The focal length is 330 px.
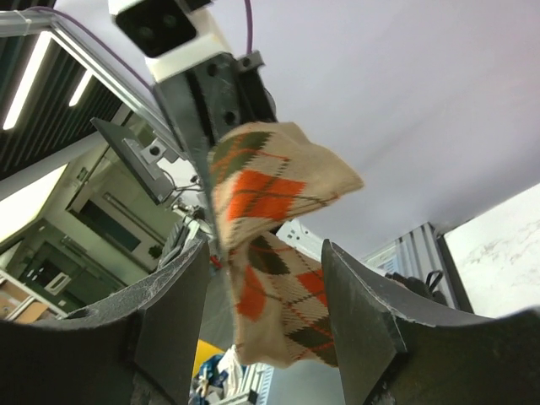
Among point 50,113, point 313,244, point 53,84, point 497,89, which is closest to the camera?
point 313,244

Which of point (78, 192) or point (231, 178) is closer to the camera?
point (231, 178)

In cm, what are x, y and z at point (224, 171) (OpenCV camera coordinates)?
(-2.4, -1.7, 17.5)

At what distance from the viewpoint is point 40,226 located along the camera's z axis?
4.978 m

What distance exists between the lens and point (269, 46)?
2.115ft

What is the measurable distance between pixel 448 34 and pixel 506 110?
0.608 ft

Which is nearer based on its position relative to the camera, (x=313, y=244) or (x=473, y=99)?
(x=313, y=244)

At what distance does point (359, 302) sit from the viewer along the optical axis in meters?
0.090

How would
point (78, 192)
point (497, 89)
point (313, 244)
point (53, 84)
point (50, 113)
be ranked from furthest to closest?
point (78, 192), point (50, 113), point (53, 84), point (497, 89), point (313, 244)

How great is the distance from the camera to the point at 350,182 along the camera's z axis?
15.8 centimetres

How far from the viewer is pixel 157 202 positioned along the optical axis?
681mm

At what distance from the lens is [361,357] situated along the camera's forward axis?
8.9 centimetres

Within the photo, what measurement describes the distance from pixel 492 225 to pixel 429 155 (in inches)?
7.13

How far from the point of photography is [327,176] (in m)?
0.162

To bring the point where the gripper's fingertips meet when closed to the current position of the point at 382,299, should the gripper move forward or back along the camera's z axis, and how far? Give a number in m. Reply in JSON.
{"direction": "back", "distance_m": 0.066}

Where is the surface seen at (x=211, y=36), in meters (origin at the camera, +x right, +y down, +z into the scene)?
(-0.039, -0.113, 0.223)

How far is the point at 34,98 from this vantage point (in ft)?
10.471

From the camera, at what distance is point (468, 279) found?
0.582 metres

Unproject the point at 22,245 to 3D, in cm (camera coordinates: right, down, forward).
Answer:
(-370.4, 64.4, 491.0)

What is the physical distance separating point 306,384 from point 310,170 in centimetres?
67.4

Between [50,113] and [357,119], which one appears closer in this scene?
[357,119]

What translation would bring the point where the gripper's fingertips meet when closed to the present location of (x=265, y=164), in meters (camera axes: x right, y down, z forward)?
(0.000, -0.041, 0.019)

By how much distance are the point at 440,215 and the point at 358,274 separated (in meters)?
0.757

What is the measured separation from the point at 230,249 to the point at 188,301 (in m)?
0.042

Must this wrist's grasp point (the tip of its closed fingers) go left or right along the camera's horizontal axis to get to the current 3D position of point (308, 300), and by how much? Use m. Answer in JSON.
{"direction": "right", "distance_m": 0.024}

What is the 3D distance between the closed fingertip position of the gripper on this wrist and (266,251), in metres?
0.036

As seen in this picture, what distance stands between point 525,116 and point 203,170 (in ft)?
2.221
